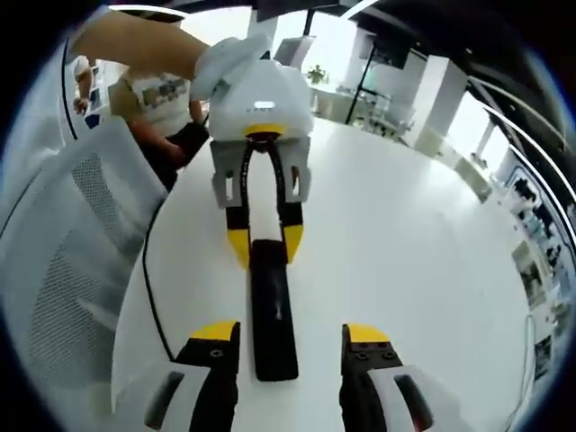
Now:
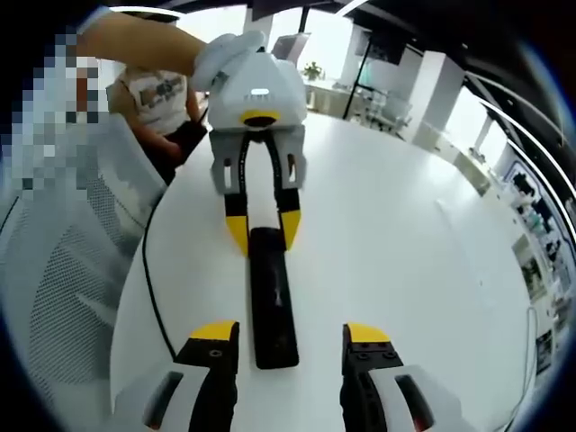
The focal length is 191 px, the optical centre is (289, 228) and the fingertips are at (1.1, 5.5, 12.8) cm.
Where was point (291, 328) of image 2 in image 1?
[291, 342]
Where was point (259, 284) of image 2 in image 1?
[260, 297]
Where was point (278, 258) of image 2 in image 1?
[280, 272]
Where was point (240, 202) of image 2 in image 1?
[242, 215]
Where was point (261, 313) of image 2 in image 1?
[261, 326]
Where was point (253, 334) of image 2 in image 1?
[253, 346]
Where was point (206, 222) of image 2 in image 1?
[207, 229]
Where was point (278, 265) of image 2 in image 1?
[279, 279]
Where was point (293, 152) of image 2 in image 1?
[297, 164]
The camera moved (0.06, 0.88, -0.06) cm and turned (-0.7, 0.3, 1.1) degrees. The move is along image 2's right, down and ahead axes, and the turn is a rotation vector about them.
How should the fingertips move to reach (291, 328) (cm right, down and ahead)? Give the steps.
Same point in image 1: (291, 342)
Lens distortion: large, but it mostly cancels out here
With the camera's turn undone = (291, 342) rotated by (0.7, -0.3, -1.1) degrees = (292, 339)
Disparity in y = 339 - 328 = 11 px
Pixels from centre = 339 - 228 = 111 px
Depth = (focal length * move down - pixels from centre * move ahead) / disparity = (191 * 0.88 - 111 * (-0.06)) / 11 = (168.08 - (-6.66)) / 11 = 174.74 / 11 = 15.9 cm
Right of the camera ~ 0.2 cm
Down from the camera ~ 9.3 cm
From the fingertips = (right, down, depth) - fingertips = (0.2, 9.3, 15.9) - (1.1, 5.5, 12.8) = (-0.9, 3.8, 3.1) cm
If I closed now, would that point be between the fingertips? no
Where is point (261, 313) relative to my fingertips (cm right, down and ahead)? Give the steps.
Same point in image 1: (261, 326)
Lens distortion: small
With the camera's turn undone = (261, 326) rotated by (0.7, -0.3, -1.1) degrees = (262, 324)
Disparity in y = 324 - 313 = 11 px
Pixels from centre = 324 - 228 = 96 px
Depth = (focal length * move down - pixels from centre * move ahead) / disparity = (191 * 0.88 - 96 * (-0.06)) / 11 = (168.08 - (-5.76)) / 11 = 173.84 / 11 = 15.8 cm
Right of the camera ~ -2.5 cm
Down from the camera ~ 7.6 cm
From the fingertips = (right, down, depth) - fingertips = (-2.5, 7.6, 15.8) - (1.1, 5.5, 12.8) = (-3.6, 2.1, 3.0) cm
If I closed now, would that point be between the fingertips? no
